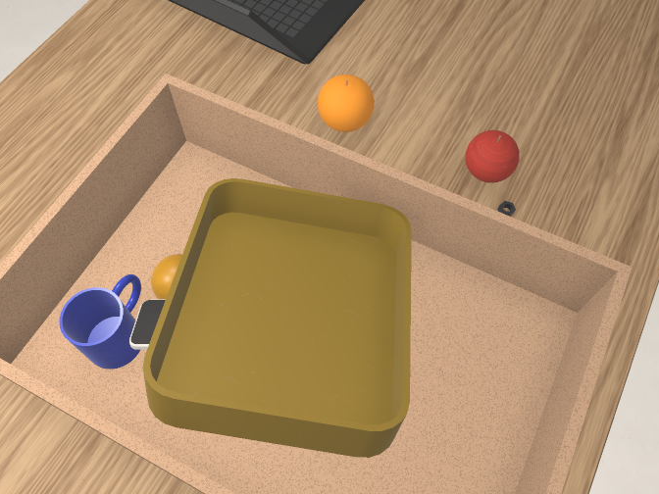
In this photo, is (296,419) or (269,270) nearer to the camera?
(296,419)

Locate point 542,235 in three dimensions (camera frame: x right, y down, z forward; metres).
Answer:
(0.234, -0.012, 0.666)

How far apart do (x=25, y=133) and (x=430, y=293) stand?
2.040ft

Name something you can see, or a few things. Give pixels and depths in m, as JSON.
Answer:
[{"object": "bin", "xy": [287, 321], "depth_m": 0.666}, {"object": "mug", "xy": [99, 321], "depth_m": 0.732}]

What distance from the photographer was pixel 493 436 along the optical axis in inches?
26.71

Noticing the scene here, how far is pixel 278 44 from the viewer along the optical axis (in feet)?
2.860

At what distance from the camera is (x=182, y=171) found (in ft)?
2.776

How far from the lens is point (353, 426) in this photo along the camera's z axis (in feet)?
1.757

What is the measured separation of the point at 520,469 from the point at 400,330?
0.674 feet

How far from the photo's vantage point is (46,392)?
58.1cm

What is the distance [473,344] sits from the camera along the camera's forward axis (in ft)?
2.392

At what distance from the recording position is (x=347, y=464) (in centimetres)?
66.4

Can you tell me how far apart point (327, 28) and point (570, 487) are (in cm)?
73.2

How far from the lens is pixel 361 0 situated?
100.1 cm

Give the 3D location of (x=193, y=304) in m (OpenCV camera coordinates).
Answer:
(-0.149, 0.063, 0.663)

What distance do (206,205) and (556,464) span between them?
45.1 centimetres
